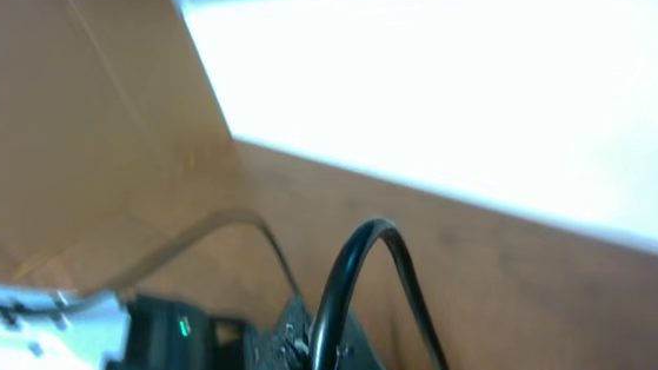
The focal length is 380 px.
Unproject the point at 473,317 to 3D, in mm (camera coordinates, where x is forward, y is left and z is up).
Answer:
(508, -189, -174)

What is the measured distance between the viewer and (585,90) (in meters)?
0.466

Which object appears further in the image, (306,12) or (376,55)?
(306,12)

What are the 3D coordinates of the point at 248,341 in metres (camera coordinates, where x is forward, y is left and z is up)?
(0.276, 0.059, -0.115)

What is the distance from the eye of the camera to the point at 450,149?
0.639m

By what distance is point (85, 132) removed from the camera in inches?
32.82

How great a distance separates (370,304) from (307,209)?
26.3 centimetres

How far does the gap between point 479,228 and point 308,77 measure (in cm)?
41.9

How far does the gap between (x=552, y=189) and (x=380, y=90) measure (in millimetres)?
303

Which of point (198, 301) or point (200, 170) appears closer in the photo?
point (198, 301)

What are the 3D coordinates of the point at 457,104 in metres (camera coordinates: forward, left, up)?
(0.582, -0.190, 0.120)

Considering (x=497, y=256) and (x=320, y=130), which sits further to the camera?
(x=320, y=130)

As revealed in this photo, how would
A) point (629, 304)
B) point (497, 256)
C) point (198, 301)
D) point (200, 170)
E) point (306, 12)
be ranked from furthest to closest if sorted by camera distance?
point (200, 170)
point (306, 12)
point (198, 301)
point (497, 256)
point (629, 304)

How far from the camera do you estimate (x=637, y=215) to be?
0.508 metres

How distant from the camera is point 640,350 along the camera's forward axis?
1.437 feet

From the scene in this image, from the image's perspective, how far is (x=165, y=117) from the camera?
3.133 feet

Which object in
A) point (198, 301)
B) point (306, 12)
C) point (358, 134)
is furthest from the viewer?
point (358, 134)

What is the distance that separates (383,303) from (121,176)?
0.724 m

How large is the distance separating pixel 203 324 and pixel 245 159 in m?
0.740

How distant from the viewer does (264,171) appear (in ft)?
2.987

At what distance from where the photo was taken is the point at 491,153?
59.3 cm

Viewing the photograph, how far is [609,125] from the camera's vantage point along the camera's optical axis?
47.0 centimetres

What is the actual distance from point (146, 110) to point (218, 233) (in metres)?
0.396
